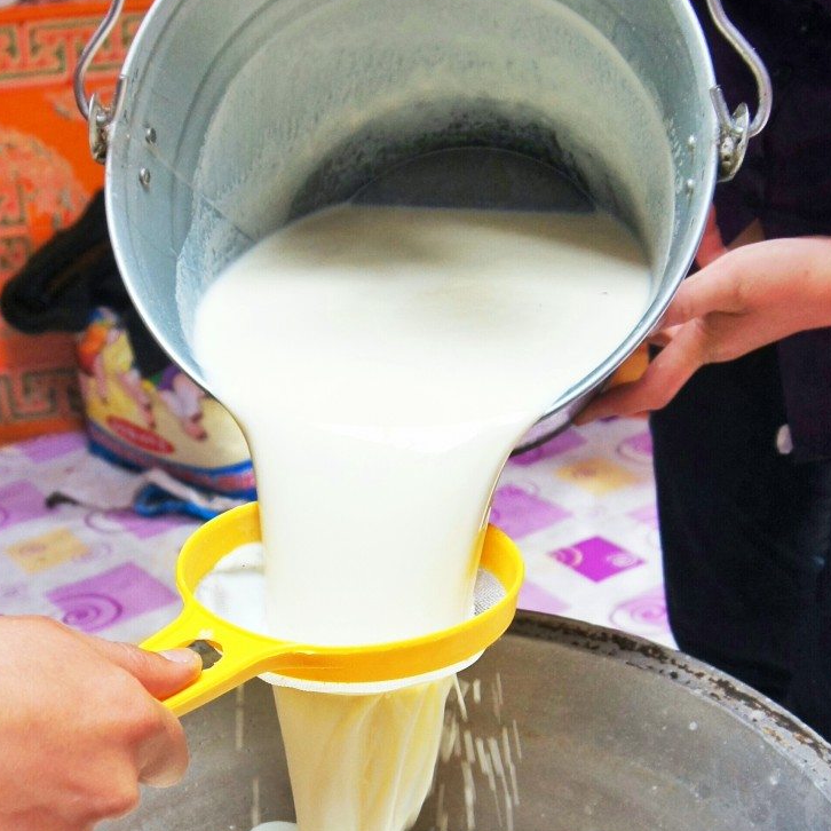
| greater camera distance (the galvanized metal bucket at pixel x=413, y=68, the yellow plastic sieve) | The galvanized metal bucket |
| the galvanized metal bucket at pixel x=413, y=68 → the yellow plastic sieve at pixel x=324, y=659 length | 13.7 inches |
